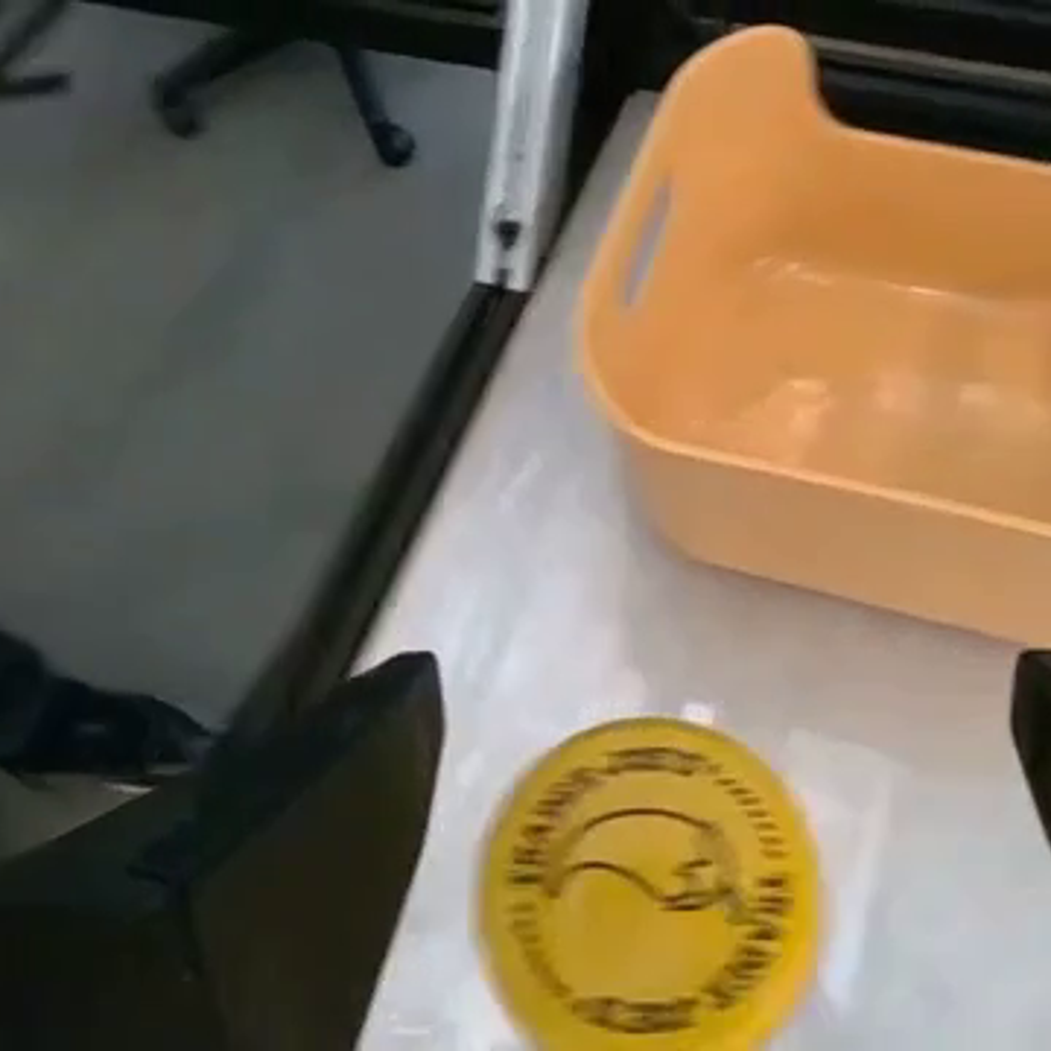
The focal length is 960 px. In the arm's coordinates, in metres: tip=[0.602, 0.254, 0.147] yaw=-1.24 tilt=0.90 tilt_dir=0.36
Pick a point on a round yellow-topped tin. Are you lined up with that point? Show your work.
Round yellow-topped tin: pixel (646, 880)
Going straight down, the gripper lands at: (730, 773)
Gap right in the picture ≈ -0.012 m
Gap up in the picture ≈ -0.015 m
Picture right, in the arm's axes = (cos(yaw), sin(yaw)) = (cos(-1.24), sin(-1.24)) = (0.325, -0.946)
Picture up, in the arm's axes = (-sin(yaw), cos(yaw)) = (0.946, 0.325)
Move = gap right × picture right + gap up × picture up = -0.012 × (0.325, -0.946) + (-0.015) × (0.946, 0.325) = (-0.018, 0.006) m
Goal = tip + move = (0.602, 0.254) + (-0.018, 0.006) = (0.584, 0.260) m
Distance to move = √((-0.018)² + 0.006²) = 0.019 m
Lined up (within 0.02 m)? 0.019 < 0.02, so yes
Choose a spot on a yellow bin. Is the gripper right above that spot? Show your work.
Yellow bin: pixel (1040, 380)
Going straight down, the gripper lands at: (730, 773)
Gap right in the picture ≈ 0.106 m
Gap up in the picture ≈ 0.152 m
Picture right, in the arm's axes = (cos(yaw), sin(yaw)) = (cos(-1.24), sin(-1.24)) = (0.325, -0.946)
Picture up, in the arm's axes = (-sin(yaw), cos(yaw)) = (0.946, 0.325)
Move = gap right × picture right + gap up × picture up = 0.106 × (0.325, -0.946) + 0.152 × (0.946, 0.325) = (0.178, -0.051) m
Goal = tip + move = (0.602, 0.254) + (0.178, -0.051) = (0.780, 0.203) m
Distance to move = √(0.178² + (-0.051)²) = 0.185 m
Lined up (within 0.02 m)? 0.185 ≥ 0.02, so no
